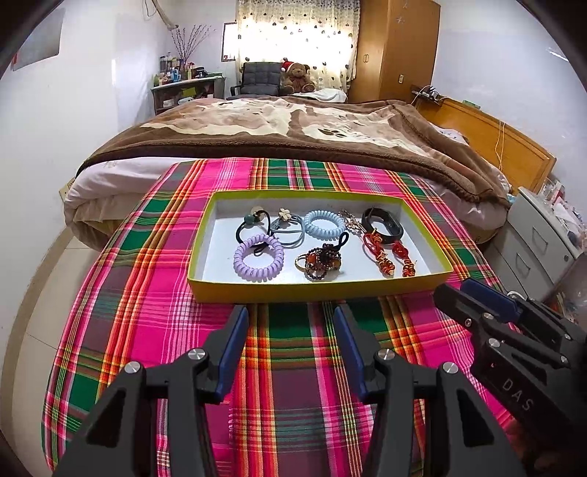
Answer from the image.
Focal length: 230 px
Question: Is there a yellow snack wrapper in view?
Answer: No.

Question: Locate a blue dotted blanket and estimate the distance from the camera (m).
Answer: This photo doesn't show any blue dotted blanket.

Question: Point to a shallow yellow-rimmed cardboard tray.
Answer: [427, 237]

